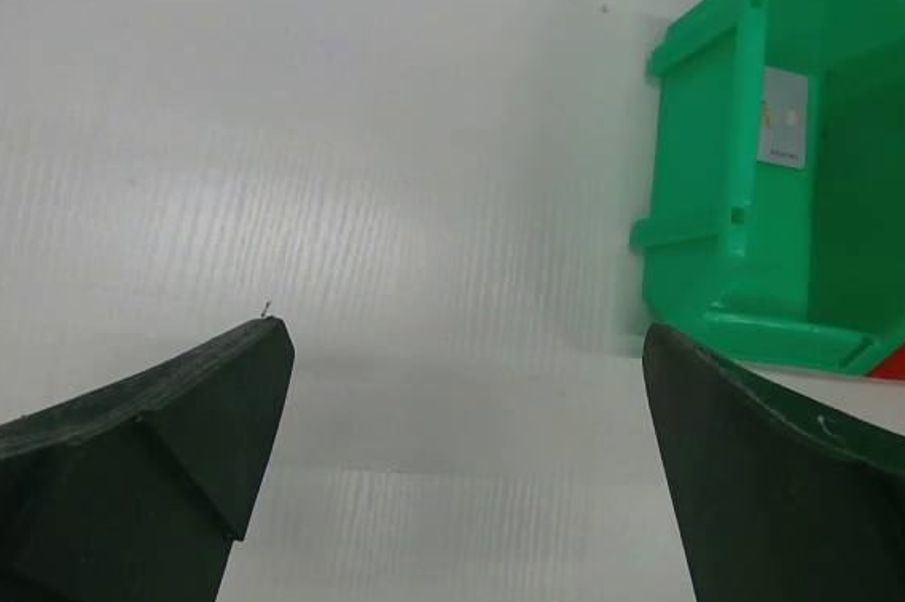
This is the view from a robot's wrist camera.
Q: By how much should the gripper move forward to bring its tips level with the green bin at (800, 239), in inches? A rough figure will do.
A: About 6 inches, forward only.
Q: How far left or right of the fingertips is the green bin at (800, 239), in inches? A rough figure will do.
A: Best guess: 7 inches to the right.
